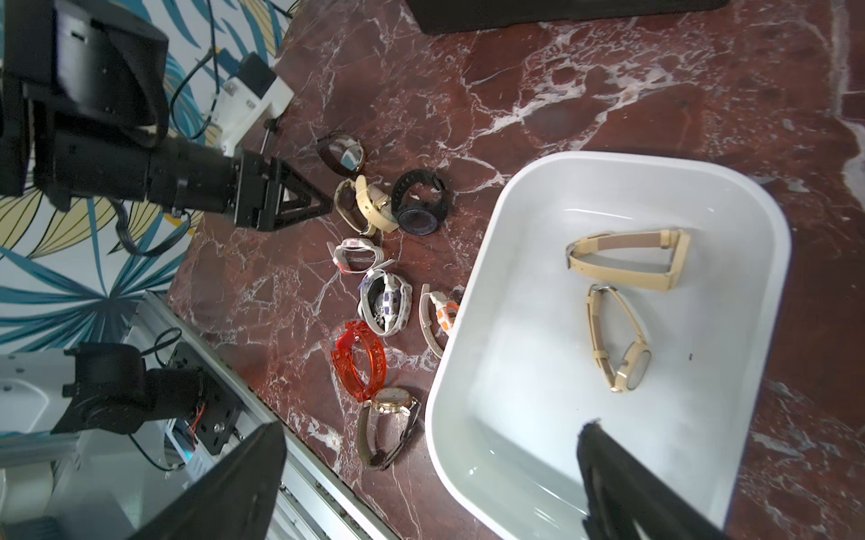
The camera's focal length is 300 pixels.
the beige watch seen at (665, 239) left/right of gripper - right
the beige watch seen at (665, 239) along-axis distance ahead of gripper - 15 centimeters
